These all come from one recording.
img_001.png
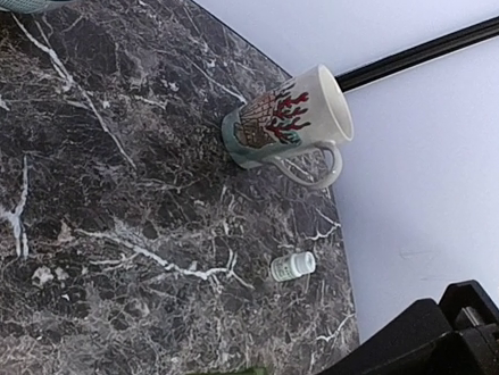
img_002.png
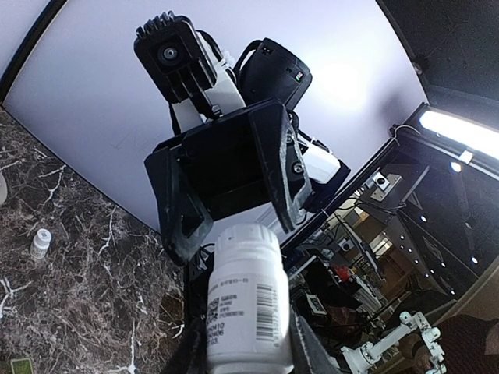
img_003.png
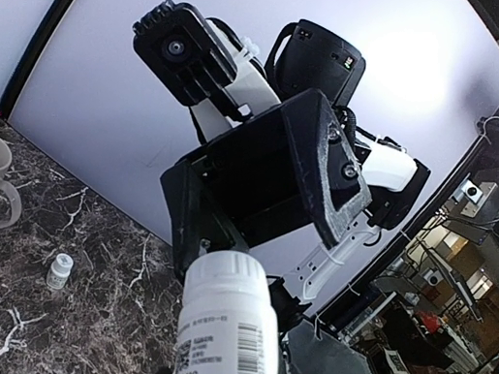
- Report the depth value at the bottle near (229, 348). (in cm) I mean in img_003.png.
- Roughly 7.9 centimetres.
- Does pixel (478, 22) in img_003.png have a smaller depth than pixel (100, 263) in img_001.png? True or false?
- False.
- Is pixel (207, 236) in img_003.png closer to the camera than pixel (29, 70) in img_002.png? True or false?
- True.
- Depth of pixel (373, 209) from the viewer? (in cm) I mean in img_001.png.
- Roughly 80.4 centimetres.
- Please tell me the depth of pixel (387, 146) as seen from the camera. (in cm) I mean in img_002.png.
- Roughly 79.8 centimetres.
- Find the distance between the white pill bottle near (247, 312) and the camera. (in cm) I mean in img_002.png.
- Roughly 8.0 centimetres.
